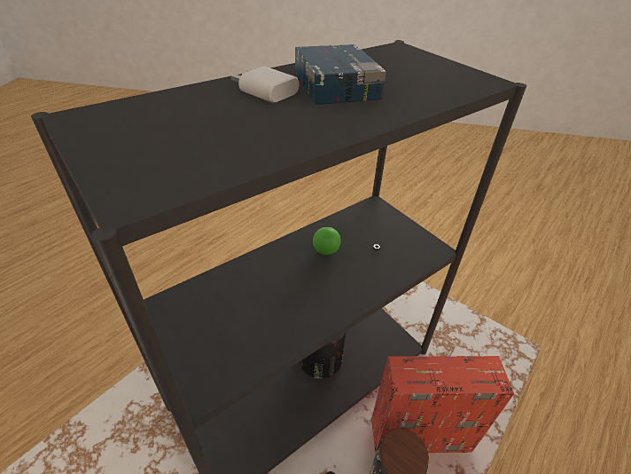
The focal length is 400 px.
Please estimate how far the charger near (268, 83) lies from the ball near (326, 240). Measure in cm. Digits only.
26.5
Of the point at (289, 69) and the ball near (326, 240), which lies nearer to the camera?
point at (289, 69)
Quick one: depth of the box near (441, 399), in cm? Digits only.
54.6
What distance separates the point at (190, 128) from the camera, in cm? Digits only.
34.6
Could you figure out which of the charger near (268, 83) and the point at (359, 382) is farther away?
point at (359, 382)
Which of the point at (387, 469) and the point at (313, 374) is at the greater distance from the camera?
point at (313, 374)
